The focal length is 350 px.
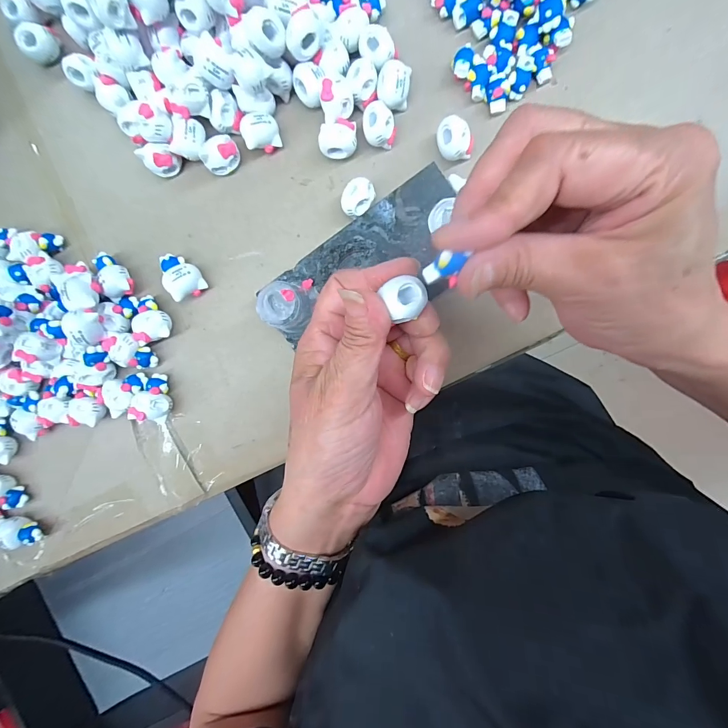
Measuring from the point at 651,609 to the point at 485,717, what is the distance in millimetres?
73

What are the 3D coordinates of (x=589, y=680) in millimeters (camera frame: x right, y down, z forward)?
(78, 109, 122)

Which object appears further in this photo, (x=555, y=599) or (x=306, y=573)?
(x=306, y=573)

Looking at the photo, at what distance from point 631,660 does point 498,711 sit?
50mm

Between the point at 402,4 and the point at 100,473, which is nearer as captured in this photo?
the point at 402,4

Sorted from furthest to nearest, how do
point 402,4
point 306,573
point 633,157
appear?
point 402,4
point 306,573
point 633,157

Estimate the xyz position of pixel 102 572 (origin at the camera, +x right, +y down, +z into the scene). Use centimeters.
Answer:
(-39.2, 31.3, 53.1)

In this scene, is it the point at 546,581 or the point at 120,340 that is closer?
the point at 546,581

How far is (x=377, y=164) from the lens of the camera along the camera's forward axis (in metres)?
0.253

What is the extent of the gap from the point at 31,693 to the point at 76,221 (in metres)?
0.690

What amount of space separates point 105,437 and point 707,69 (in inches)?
19.41

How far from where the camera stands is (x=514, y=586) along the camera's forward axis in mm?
146

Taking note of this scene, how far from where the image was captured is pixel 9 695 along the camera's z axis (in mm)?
508

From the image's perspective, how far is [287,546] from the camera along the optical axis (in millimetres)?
196

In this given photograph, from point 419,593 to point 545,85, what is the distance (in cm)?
31.6

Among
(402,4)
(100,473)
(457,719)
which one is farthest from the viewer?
(100,473)

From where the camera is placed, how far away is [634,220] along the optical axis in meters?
0.120

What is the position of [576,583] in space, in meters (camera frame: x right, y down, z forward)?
(0.087, 0.090, 0.145)

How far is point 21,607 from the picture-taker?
533 millimetres

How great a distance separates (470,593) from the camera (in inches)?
5.68

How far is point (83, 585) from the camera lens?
52.8cm

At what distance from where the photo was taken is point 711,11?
232mm

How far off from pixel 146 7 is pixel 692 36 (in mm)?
356
